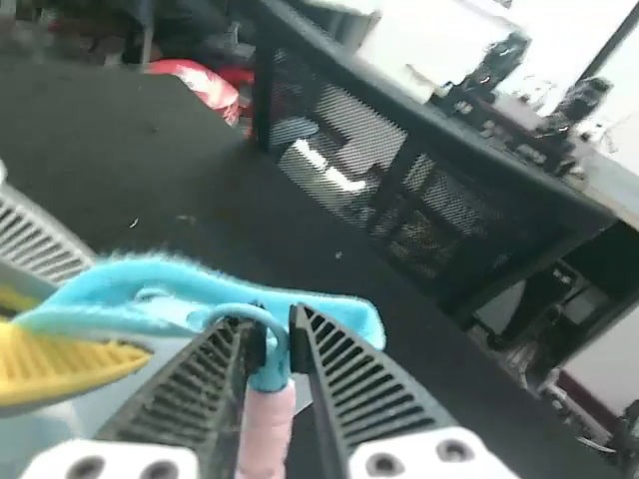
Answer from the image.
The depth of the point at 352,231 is 57 centimetres.
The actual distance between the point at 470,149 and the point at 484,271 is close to 16 centimetres.
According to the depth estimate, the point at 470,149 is 48 centimetres from the camera.
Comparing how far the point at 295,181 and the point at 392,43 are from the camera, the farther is the point at 392,43.
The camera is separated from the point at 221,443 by 8 centimetres.
